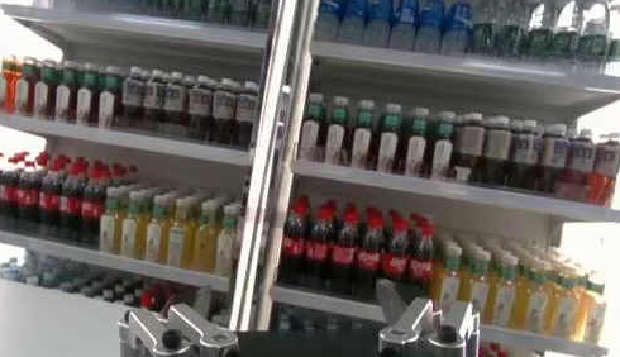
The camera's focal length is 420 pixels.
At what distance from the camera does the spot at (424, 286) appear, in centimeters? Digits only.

113.4

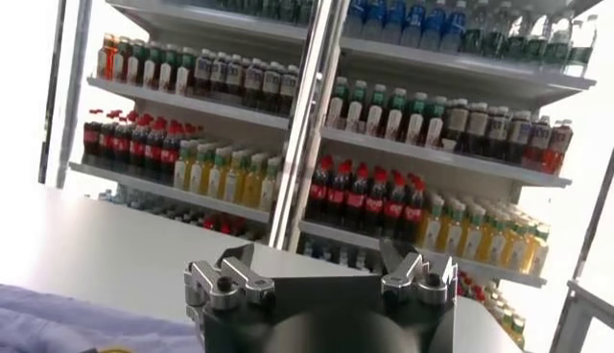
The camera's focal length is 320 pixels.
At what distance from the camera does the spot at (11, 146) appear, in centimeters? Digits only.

204.3

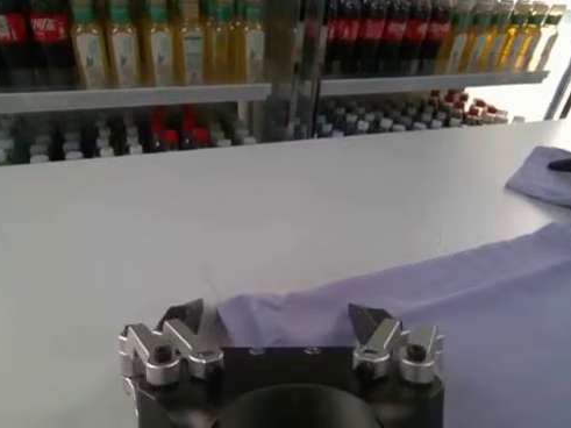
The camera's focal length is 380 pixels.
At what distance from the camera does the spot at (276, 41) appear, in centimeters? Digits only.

90.2

